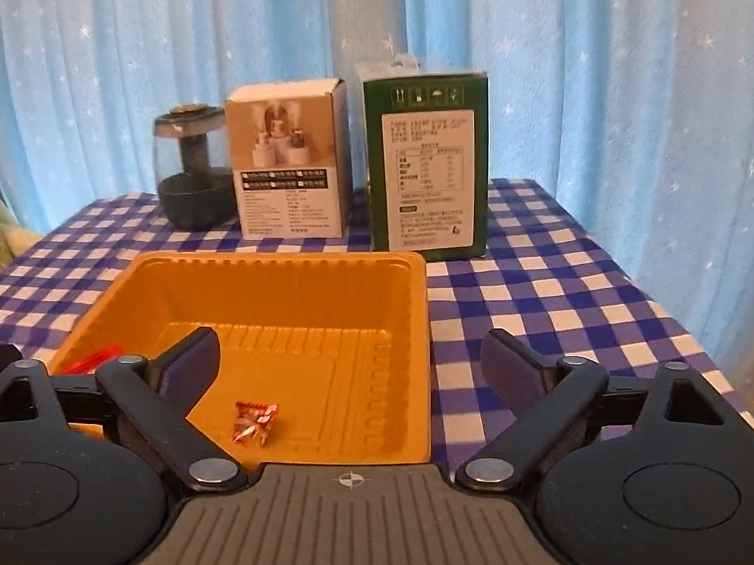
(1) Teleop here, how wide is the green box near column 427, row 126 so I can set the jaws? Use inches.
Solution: 5.0
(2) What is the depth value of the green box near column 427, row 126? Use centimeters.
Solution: 46.1
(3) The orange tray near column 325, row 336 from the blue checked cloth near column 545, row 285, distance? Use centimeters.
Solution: 23.1
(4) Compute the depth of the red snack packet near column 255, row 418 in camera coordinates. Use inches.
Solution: 12.4
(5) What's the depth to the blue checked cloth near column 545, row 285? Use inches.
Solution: 17.9
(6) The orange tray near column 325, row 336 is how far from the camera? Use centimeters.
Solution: 41.0
